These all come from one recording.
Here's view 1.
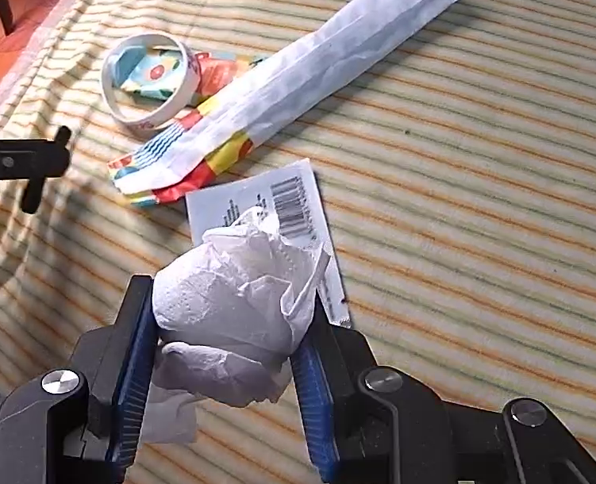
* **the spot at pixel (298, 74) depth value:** 21.8 centimetres
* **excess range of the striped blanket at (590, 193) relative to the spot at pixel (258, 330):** 8.2 centimetres
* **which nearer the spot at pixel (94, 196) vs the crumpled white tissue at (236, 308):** The crumpled white tissue at (236, 308)
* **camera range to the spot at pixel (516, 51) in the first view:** 21.1 centimetres
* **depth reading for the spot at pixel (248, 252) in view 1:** 10.6 centimetres
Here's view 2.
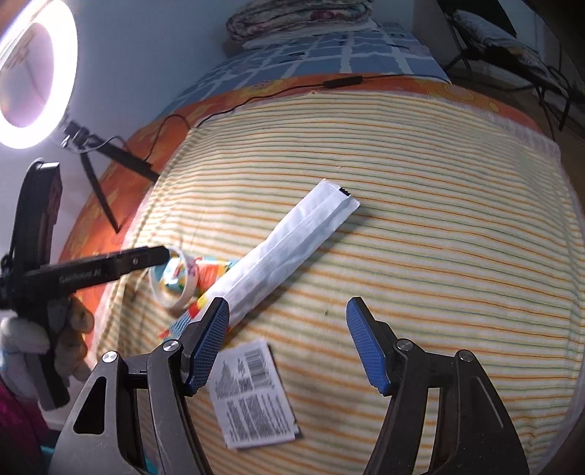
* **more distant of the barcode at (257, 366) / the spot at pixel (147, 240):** The spot at pixel (147, 240)
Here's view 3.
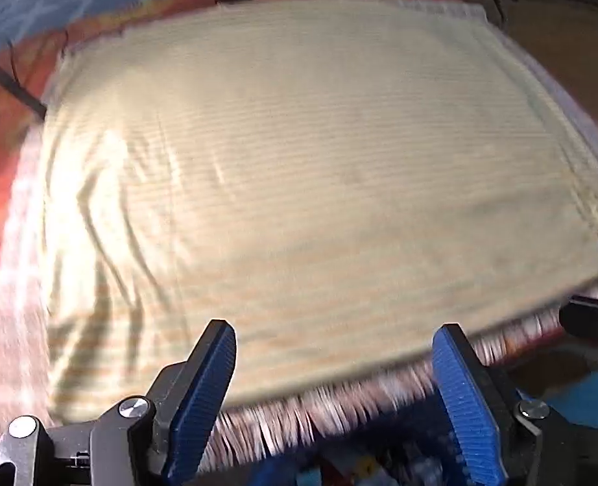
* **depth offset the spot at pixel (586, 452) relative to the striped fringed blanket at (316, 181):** -24.6 centimetres
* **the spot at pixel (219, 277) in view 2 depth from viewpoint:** 17.8 centimetres
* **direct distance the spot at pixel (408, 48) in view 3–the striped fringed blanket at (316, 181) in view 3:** 25.1 centimetres
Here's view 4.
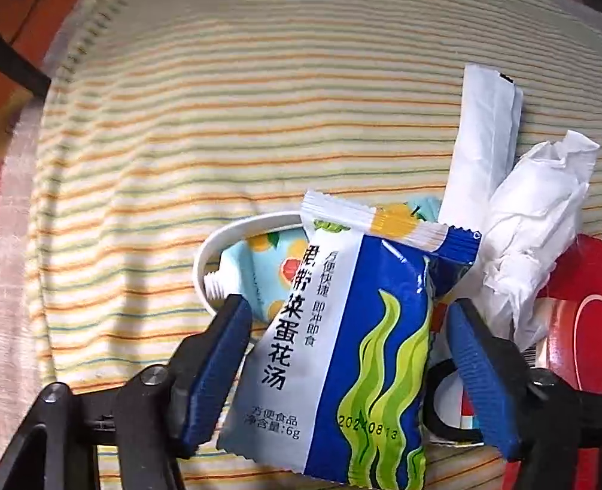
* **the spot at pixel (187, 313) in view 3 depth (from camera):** 24.5 centimetres
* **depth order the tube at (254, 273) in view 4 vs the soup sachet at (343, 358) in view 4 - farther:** The tube
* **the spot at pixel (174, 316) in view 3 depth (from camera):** 24.4 centimetres
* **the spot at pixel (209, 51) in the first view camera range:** 25.2 centimetres
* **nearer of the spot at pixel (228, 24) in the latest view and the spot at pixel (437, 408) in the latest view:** The spot at pixel (437, 408) in the latest view
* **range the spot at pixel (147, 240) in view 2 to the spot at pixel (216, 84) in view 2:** 65.1 centimetres
